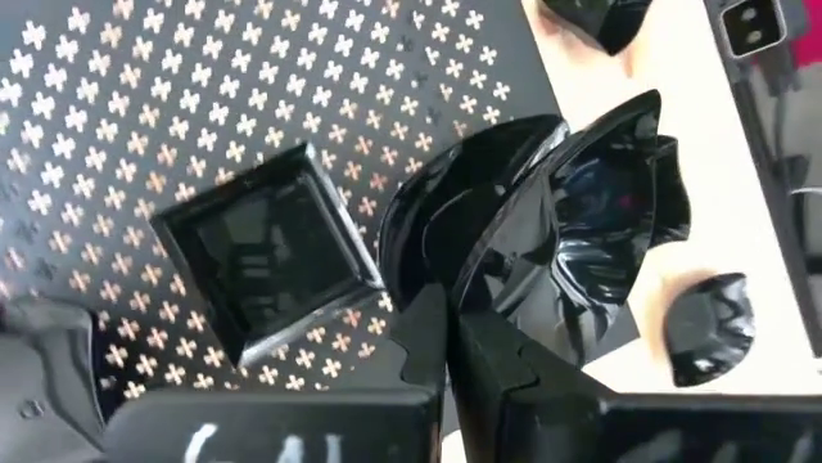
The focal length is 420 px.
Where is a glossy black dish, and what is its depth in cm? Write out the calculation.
Location: (709, 310)
Edges: (700, 282), (719, 376)
Apparent size = √((719 − 700)² + (376 − 282)²) = 96 px
Real size ≈ 8.0 cm
Distance from the camera = focal length × real size ÷ apparent size = 420 × 8.0 ÷ 96 = 35.0 cm
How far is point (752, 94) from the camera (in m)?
0.368
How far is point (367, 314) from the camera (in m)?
0.174
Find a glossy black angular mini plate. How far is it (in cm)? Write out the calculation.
Location: (261, 239)
Edges: (199, 291), (344, 208)
Apparent size = √((344 − 199)² + (291 − 208)²) = 167 px
Real size ≈ 6.0 cm
Distance from the camera = focal length × real size ÷ apparent size = 420 × 6.0 ÷ 167 = 15.1 cm
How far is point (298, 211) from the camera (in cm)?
16.0
